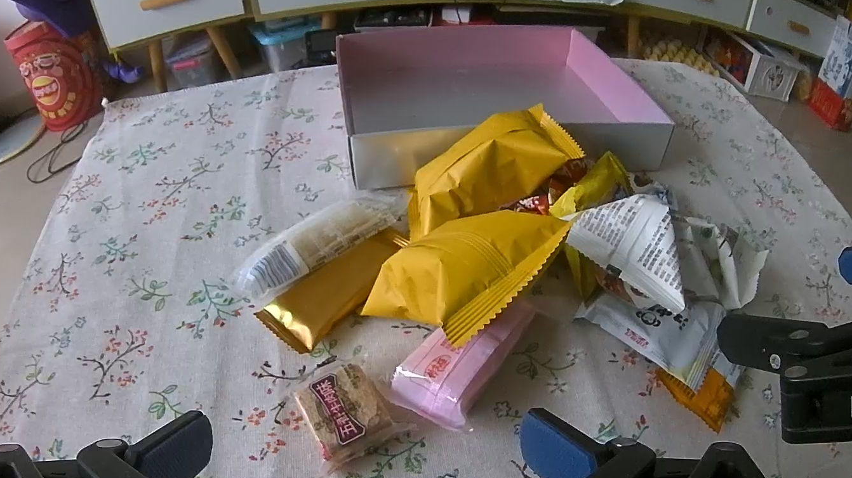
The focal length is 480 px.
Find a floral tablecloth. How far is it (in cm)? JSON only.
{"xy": [144, 217], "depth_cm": 33.7}
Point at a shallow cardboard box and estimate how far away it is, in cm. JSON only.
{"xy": [500, 84], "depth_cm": 40.9}
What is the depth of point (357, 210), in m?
0.285
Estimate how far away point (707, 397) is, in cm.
19.5
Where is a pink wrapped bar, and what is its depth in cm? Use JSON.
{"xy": [462, 373], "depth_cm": 20.6}
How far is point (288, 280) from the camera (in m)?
0.261
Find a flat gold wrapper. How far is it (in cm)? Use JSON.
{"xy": [321, 299], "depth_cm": 26.1}
